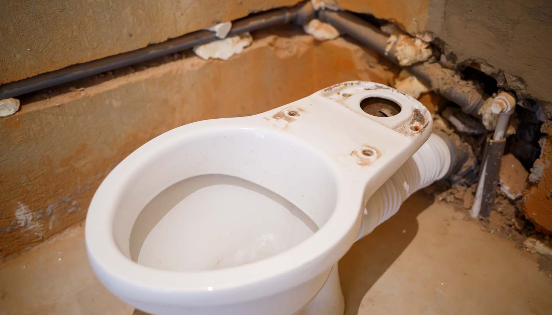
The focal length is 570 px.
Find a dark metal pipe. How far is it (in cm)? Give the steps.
Position in the image: (419, 70)
Endpoints: (323, 10), (482, 105)
Size in the image = √((482 - 323)² + (105 - 10)²) = 185 px
Physical size ≈ 35.0 cm
Distance = focal length × physical size / size in the image = 570 × 35.0 / 185 = 107.8 cm
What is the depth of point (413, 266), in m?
1.039
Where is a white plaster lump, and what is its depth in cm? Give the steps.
Position in the image: (224, 47)
Endpoints: (196, 54), (252, 39)
Size in the image = √((252 - 196)² + (54 - 39)²) = 58 px
Physical size ≈ 11.6 cm
Distance = focal length × physical size / size in the image = 570 × 11.6 / 58 = 114.0 cm
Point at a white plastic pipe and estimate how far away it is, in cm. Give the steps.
Position in the image: (502, 124)
Endpoints: (473, 217), (507, 93)
Size in the image = √((507 - 473)² + (217 - 93)²) = 129 px
Physical size ≈ 22.2 cm
Distance = focal length × physical size / size in the image = 570 × 22.2 / 129 = 98.1 cm
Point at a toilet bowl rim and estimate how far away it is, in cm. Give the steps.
Position in the image: (218, 279)
Endpoints: (88, 246), (353, 241)
Size in the image = √((353 - 88)² + (246 - 241)²) = 265 px
Physical size ≈ 31.5 cm
Distance = focal length × physical size / size in the image = 570 × 31.5 / 265 = 67.8 cm
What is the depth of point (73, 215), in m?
1.088
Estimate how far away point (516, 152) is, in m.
1.077
